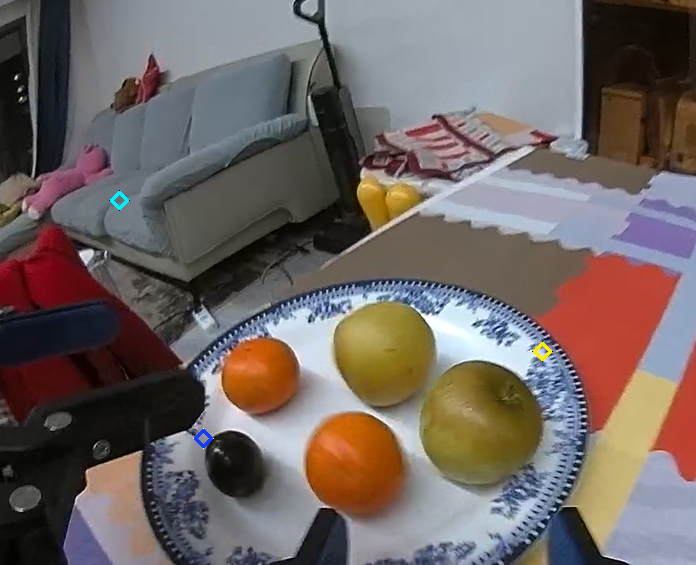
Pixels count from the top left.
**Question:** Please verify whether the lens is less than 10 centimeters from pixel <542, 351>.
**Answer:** No

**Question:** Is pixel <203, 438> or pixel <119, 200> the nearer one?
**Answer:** pixel <203, 438>

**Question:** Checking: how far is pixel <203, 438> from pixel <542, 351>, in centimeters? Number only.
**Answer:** 17.8

